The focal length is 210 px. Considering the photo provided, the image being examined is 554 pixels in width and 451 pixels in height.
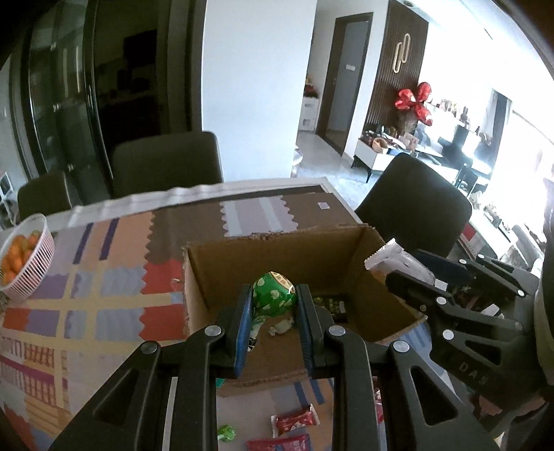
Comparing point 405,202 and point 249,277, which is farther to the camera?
point 405,202

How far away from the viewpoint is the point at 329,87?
2.795 metres

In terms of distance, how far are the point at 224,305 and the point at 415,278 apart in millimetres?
264

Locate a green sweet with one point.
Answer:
(226,433)

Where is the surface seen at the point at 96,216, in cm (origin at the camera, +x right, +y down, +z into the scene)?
(-48.3, -3.2, 42.4)

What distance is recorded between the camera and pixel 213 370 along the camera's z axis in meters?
0.060

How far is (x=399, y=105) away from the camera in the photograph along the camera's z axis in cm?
186.5

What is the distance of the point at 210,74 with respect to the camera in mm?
902

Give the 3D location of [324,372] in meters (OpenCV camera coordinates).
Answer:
(0.017, 0.051, 0.061)

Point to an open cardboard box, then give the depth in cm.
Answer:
[311,250], 26.6 cm

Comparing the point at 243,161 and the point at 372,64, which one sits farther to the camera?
the point at 372,64

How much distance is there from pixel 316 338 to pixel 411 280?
3.36 inches

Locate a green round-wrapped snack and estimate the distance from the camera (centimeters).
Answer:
(273, 294), 10.3 centimeters

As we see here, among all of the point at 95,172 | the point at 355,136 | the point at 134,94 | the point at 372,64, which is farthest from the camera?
the point at 355,136

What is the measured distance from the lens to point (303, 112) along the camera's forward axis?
3088 mm

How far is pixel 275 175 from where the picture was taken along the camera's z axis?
1.483m

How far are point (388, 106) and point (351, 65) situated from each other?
1078 mm

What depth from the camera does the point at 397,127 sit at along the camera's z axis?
2.142 metres

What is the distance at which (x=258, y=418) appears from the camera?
7.56 inches

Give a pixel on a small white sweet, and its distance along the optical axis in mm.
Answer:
(282, 327), 286 mm

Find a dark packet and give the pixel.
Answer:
(332, 306)

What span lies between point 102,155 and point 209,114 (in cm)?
82.7
